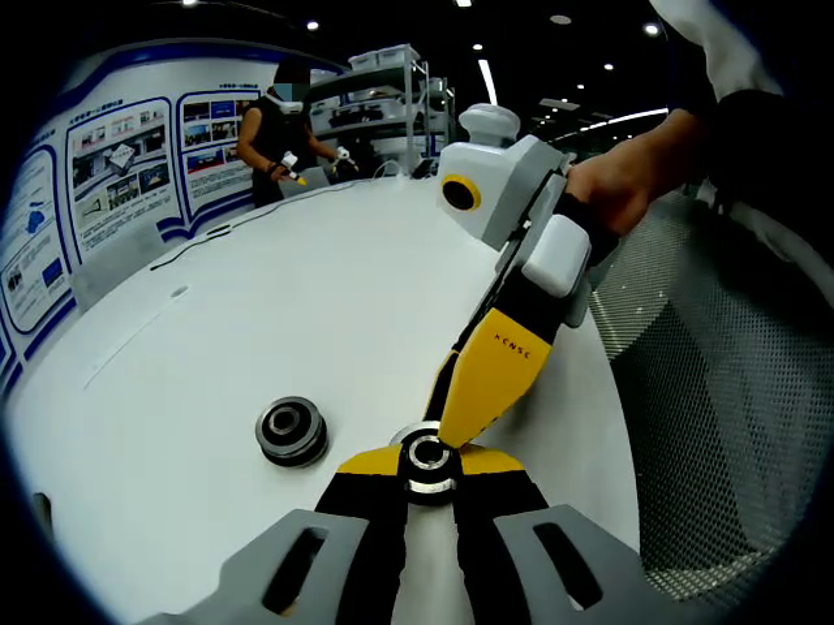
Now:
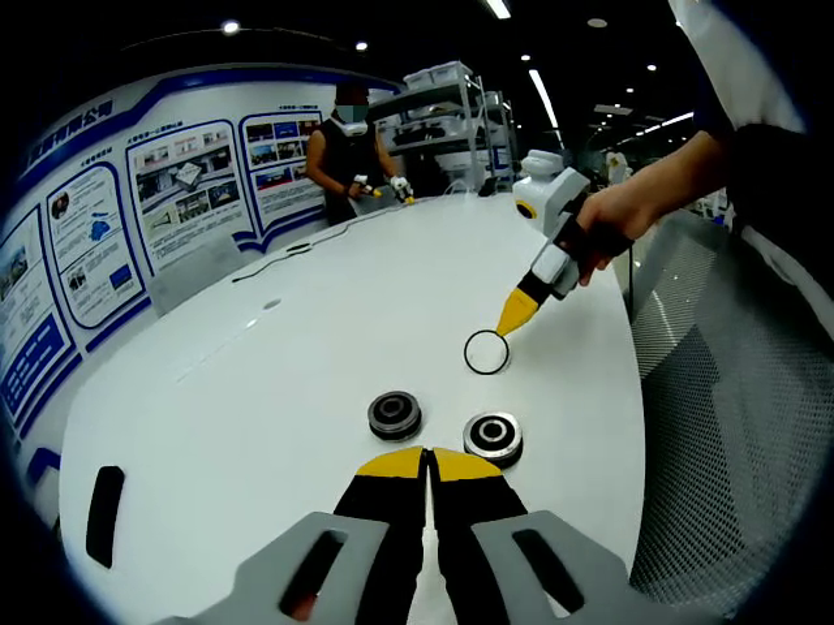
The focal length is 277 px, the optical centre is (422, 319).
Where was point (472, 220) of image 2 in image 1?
[402, 202]
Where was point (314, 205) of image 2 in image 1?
[244, 188]
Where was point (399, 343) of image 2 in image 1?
[305, 330]
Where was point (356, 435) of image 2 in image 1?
[248, 457]
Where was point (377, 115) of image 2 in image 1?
[316, 96]
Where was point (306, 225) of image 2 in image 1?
[234, 210]
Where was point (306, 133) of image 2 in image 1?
[243, 113]
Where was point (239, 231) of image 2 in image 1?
[167, 217]
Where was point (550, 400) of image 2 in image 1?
hidden
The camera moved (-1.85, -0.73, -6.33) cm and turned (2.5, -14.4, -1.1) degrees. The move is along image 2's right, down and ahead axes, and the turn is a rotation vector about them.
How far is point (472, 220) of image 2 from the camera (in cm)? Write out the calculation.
In image 1: (402, 202)
Lens distortion: too large to triangulate
Estimated depth: about 85.5 cm
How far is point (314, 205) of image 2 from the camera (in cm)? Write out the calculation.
In image 1: (244, 188)
Lens distortion: too large to triangulate
Estimated depth: about 240.7 cm
